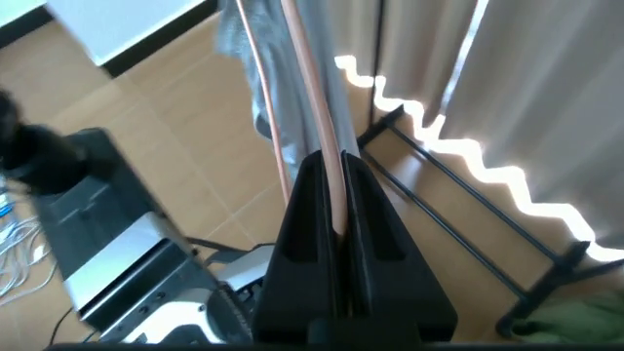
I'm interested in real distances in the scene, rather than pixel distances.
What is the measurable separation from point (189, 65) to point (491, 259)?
157.8 centimetres

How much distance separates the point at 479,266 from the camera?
100.9cm

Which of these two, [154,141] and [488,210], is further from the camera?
[154,141]

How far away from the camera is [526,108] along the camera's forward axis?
0.827 metres

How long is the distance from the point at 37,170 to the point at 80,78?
1698 millimetres

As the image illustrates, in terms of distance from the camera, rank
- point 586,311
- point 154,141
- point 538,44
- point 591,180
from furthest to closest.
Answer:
point 154,141, point 591,180, point 538,44, point 586,311

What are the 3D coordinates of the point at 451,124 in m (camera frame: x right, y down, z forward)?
(0.475, -0.179, 1.080)

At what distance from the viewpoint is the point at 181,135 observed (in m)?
1.432

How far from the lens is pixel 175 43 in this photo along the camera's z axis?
1697 mm

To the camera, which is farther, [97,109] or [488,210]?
[97,109]

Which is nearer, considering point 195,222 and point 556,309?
point 556,309

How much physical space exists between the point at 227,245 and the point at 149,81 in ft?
3.314

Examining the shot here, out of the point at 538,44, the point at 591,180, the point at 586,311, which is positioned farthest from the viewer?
the point at 591,180

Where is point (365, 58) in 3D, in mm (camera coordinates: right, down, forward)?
(205, -459, 1234)

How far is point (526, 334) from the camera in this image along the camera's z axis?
2.051 feet

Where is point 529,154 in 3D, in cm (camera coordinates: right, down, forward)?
(63.9, -6.6, 93.0)

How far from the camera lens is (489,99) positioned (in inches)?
35.53

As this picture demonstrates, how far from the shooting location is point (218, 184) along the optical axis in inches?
50.83

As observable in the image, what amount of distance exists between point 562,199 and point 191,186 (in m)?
1.310

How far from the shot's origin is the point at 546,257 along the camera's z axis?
38.78 inches

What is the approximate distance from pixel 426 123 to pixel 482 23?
0.436 meters

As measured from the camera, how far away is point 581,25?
61.2 centimetres

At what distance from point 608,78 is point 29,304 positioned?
1.880 metres
